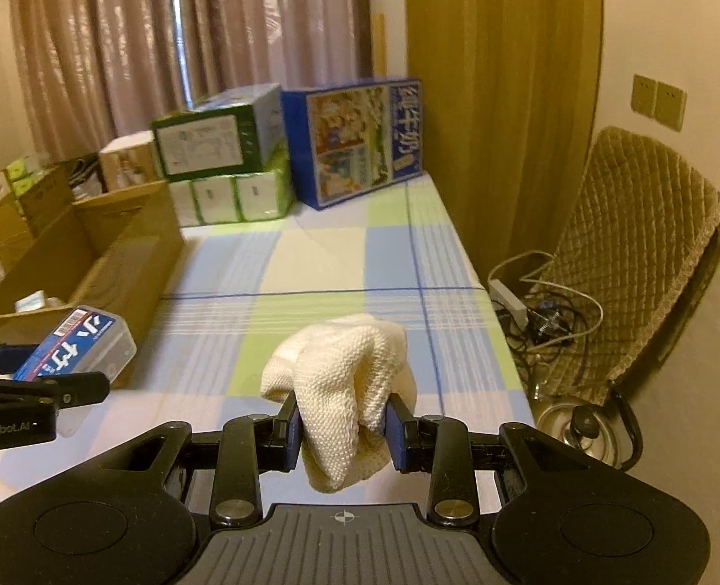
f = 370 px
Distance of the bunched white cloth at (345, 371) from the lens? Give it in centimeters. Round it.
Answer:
About 12 centimeters from the camera.
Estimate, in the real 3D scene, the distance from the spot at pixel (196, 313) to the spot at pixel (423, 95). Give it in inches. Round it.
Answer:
approx 26 inches
